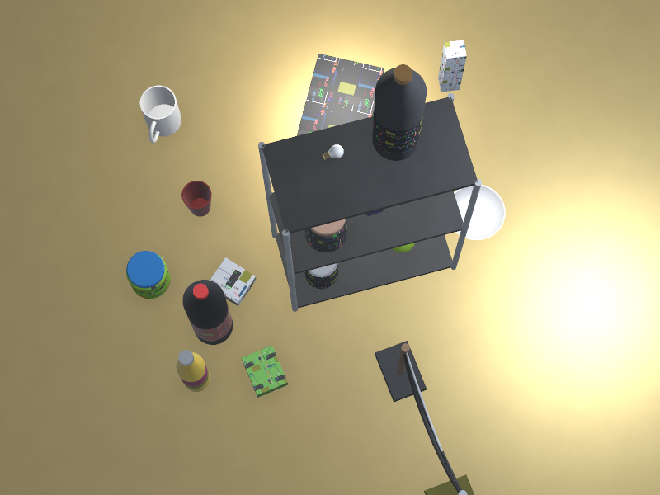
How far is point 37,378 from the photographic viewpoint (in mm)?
3150

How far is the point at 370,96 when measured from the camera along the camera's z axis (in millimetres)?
3264

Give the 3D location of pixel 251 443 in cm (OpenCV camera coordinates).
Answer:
(-17.1, 42.5, 310.7)

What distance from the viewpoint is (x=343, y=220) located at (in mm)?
2802

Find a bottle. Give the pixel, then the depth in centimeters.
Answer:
(192,371), 298.2 centimeters

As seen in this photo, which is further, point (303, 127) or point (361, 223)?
point (303, 127)

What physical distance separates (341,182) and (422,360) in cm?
65.3

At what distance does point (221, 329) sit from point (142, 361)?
0.218 metres

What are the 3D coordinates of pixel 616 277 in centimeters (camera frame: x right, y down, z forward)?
(64.2, 6.7, 320.6)

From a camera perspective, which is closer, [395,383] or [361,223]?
[361,223]

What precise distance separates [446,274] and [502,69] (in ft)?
1.690

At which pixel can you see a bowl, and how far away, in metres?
(483,213), 3.245 metres

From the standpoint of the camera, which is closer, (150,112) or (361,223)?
(361,223)

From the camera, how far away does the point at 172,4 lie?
11.148 feet

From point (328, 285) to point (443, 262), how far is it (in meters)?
0.264

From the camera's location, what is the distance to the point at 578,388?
3.137 meters

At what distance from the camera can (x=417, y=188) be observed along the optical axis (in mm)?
2645

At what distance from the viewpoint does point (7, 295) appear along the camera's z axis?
10.506 ft

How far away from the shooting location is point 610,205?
10.673ft
